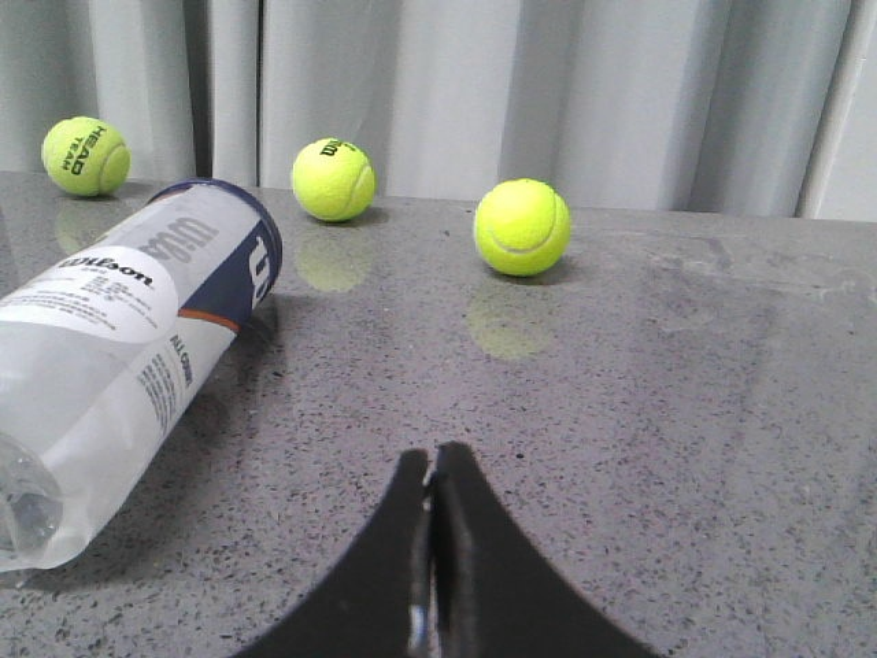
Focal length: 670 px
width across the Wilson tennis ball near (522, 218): 64 mm.
